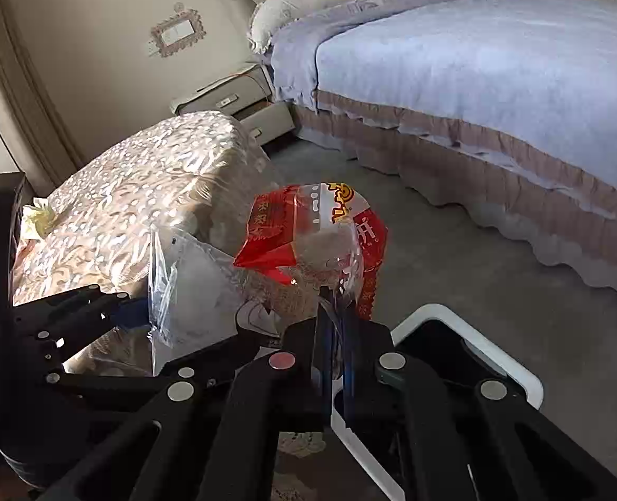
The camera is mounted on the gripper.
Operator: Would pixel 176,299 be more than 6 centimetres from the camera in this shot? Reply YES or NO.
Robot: YES
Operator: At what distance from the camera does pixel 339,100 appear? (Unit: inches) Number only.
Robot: 39.6
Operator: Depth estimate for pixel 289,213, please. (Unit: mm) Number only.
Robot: 125
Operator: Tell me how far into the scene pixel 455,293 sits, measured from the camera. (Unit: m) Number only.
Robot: 0.704
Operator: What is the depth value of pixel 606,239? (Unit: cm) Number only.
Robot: 41.9
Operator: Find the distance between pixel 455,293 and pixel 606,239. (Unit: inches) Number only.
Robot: 14.8
